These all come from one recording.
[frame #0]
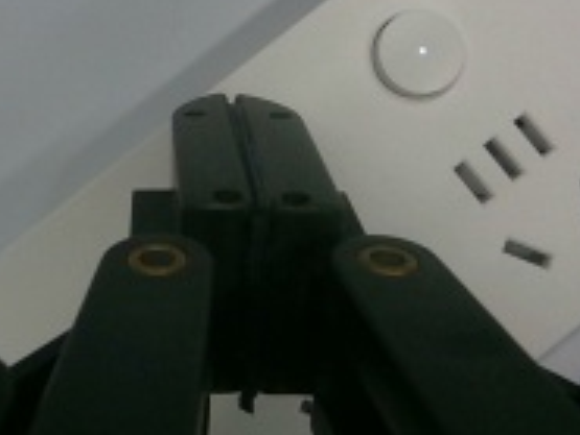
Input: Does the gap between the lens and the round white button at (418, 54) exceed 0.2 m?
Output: No.
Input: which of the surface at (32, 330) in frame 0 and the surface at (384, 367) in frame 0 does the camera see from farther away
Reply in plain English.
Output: The surface at (32, 330) in frame 0 is deeper.
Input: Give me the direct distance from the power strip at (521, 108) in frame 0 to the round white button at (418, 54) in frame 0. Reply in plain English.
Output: They're about 0.019 m apart.
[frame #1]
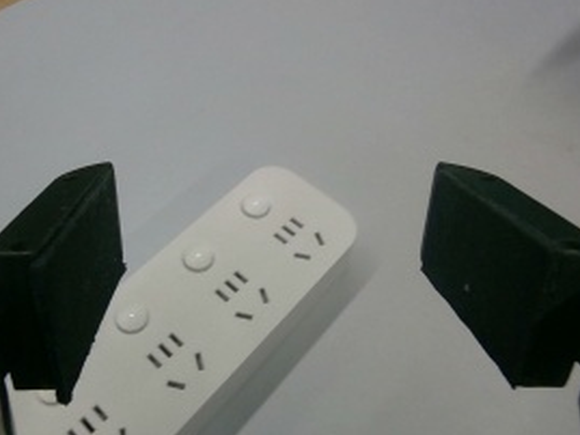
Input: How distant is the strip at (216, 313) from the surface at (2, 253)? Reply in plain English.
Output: Around 0.148 m, point to point.
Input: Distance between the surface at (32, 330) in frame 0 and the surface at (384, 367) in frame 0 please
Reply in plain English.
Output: Somewhere around 0.066 m.
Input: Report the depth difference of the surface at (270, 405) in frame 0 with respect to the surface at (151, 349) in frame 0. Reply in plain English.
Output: 0.036 m more distance.
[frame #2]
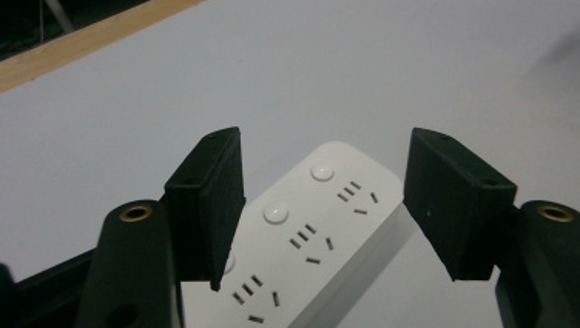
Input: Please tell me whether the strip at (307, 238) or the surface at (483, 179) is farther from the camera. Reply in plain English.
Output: The strip at (307, 238) is deeper.
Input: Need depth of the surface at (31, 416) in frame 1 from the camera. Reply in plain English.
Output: Roughly 0.178 m from the viewpoint.
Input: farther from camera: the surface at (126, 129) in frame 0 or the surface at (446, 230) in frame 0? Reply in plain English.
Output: Farther: the surface at (126, 129) in frame 0
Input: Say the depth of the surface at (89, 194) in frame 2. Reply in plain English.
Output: 0.260 m.
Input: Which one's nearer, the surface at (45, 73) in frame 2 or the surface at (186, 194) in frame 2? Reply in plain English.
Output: It's the surface at (186, 194) in frame 2.
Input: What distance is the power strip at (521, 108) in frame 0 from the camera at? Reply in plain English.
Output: I'd say 0.117 m.
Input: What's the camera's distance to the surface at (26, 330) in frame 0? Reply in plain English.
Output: Somewhere near 0.108 m.
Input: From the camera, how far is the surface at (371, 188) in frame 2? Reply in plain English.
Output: Maybe 0.212 m.
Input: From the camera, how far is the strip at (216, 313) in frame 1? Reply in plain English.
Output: Somewhere near 0.211 m.
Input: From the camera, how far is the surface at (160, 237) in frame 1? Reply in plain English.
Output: I'd estimate 0.267 m.
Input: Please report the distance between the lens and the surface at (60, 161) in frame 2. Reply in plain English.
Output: The depth is 0.284 m.
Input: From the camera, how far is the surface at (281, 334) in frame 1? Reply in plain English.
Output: Its depth is about 0.228 m.
